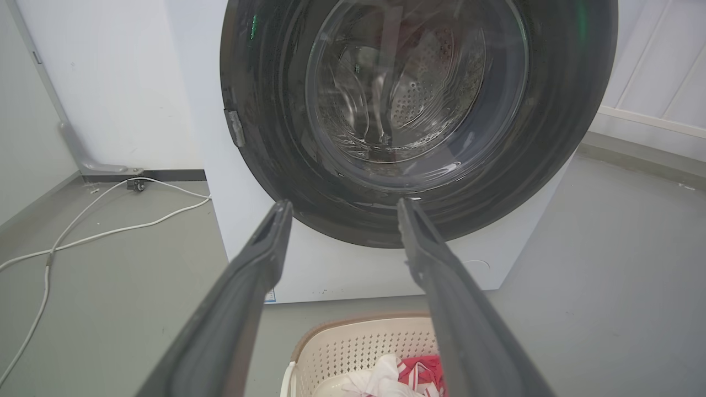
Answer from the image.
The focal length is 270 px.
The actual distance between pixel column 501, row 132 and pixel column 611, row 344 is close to 0.59 metres.
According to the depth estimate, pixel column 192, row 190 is 1.05 metres from the camera.
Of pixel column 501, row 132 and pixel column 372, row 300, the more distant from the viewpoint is pixel column 372, row 300.
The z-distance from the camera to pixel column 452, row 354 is 0.06 metres.
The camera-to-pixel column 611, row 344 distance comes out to 0.58 metres.
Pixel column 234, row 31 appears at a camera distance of 0.30 metres.
